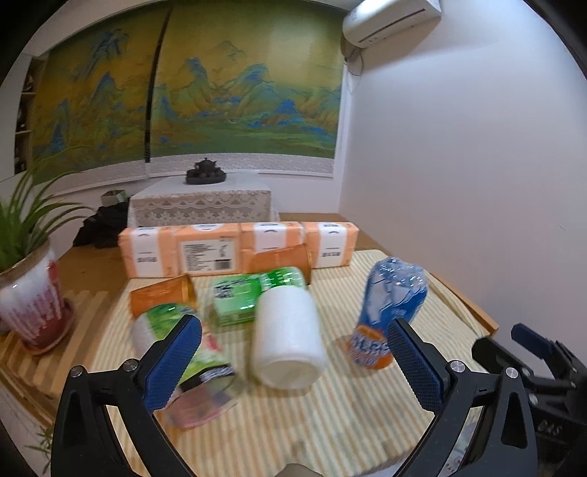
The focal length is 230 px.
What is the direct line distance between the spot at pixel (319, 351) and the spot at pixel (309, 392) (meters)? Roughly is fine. Around 0.06 m, point to point.
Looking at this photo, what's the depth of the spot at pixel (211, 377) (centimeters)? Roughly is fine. About 14 cm from the camera.
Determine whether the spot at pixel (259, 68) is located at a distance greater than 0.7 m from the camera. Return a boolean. true
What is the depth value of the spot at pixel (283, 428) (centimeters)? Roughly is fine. The spot at pixel (283, 428) sits about 16 cm away.
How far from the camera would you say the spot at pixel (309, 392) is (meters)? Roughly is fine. I'd say 0.21 m.
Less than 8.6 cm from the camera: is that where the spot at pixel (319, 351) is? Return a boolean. false
